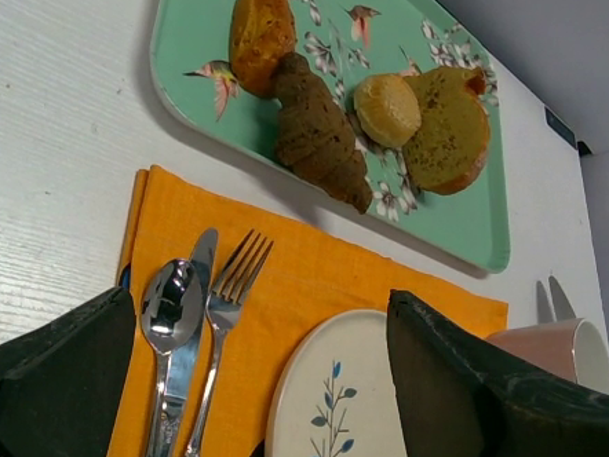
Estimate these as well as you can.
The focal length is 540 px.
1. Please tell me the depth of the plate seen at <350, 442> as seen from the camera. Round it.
about 0.38 m
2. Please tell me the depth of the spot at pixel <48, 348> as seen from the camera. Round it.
about 0.09 m
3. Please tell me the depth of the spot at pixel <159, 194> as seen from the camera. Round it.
about 0.33 m
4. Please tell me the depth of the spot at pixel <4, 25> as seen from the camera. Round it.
about 0.29 m
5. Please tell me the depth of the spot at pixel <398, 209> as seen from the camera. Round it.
about 0.51 m
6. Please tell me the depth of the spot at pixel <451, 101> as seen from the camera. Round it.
about 0.50 m
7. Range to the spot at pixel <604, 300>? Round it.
about 0.88 m
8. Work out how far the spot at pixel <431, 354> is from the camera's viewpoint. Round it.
about 0.11 m
